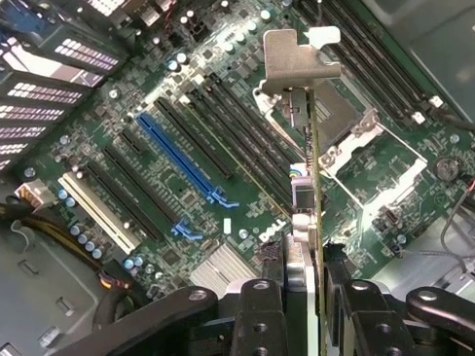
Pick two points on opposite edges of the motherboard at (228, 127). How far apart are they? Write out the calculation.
Actual size ≈ 29.1 cm
Edge pixels: (138, 37), (374, 272)
Size in pixels = √((374 − 138)² + (272 − 37)²) = 333 px
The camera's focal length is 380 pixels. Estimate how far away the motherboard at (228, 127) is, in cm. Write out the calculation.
Depth = focal length × actual size ÷ size in pixels = 380 × 29.1 ÷ 333 = 33.2 cm
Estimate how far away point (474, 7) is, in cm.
22.0
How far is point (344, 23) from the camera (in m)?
0.330
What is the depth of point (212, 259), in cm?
33.1
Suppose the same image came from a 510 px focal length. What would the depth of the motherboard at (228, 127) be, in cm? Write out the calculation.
Depth = focal length × actual size ÷ size in pixels = 510 × 29.1 ÷ 333 = 44.6 cm
